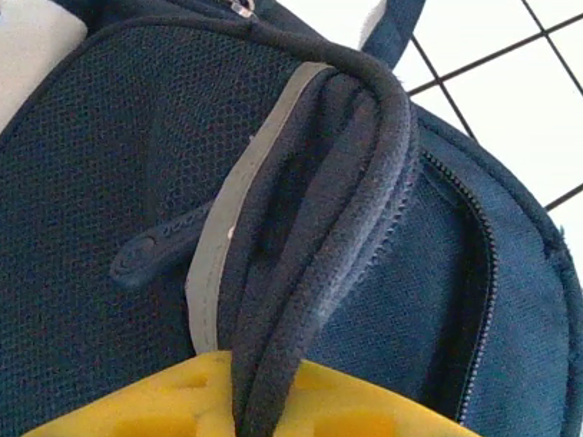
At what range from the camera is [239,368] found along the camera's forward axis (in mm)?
77

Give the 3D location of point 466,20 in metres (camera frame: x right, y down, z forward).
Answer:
(0.115, -0.132, 0.381)

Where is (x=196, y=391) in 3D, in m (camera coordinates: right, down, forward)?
(-0.013, 0.024, 0.078)

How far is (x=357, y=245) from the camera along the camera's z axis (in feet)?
0.258

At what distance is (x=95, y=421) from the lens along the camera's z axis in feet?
0.226

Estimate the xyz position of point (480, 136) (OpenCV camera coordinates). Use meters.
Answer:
(0.116, -0.051, 0.362)

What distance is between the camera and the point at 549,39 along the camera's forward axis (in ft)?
1.321

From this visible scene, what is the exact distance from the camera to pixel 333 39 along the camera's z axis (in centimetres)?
34.2

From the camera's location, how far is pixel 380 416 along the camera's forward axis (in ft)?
0.242

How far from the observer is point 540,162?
37.4 cm

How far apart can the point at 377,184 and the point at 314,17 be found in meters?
0.287

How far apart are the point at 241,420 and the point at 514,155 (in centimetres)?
33.5

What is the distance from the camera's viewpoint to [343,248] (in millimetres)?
78

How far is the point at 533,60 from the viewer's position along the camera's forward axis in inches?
15.45
